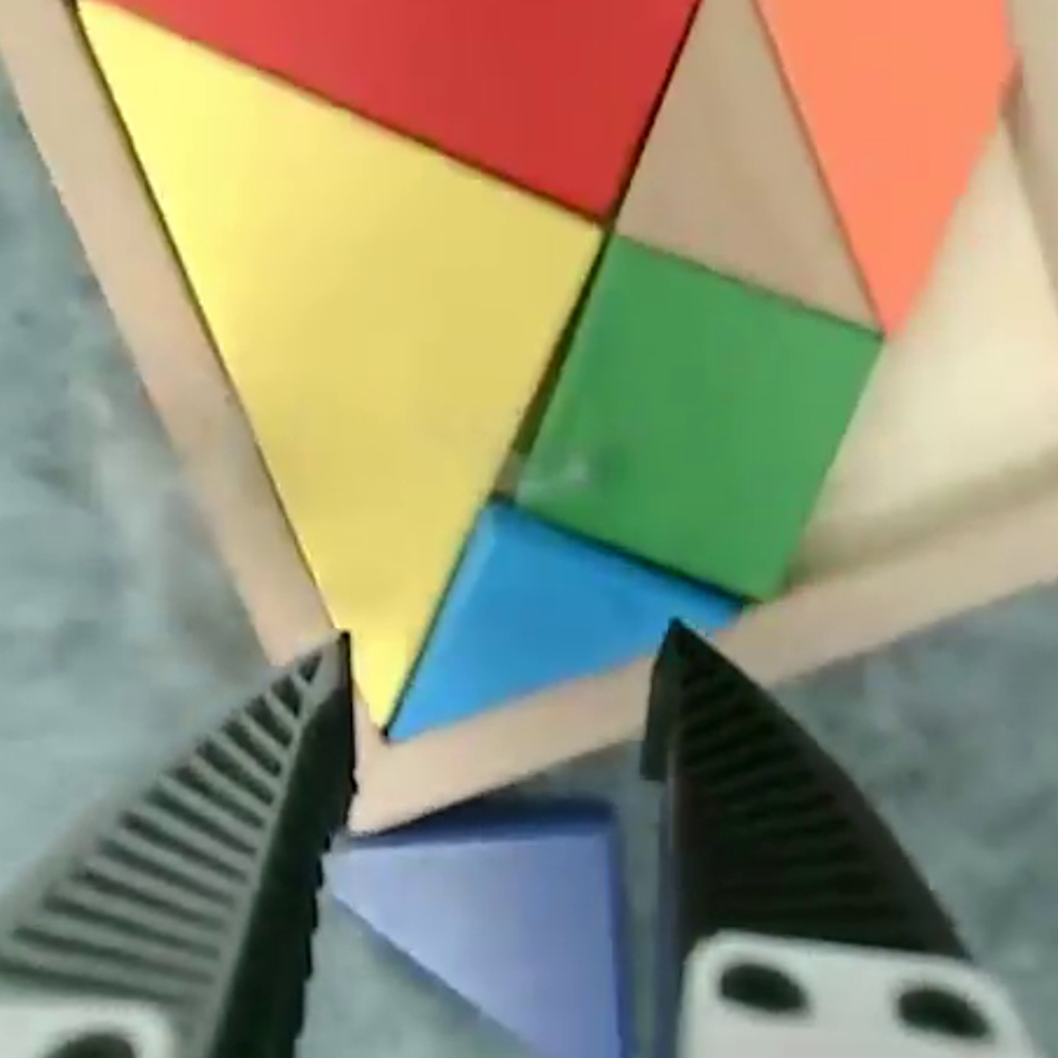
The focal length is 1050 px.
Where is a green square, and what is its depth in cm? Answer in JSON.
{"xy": [697, 416], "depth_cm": 13.1}
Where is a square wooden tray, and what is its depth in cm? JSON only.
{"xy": [1033, 440], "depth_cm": 13.6}
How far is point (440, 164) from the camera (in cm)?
12.7
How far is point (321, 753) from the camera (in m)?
0.110
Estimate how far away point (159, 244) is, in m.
0.130
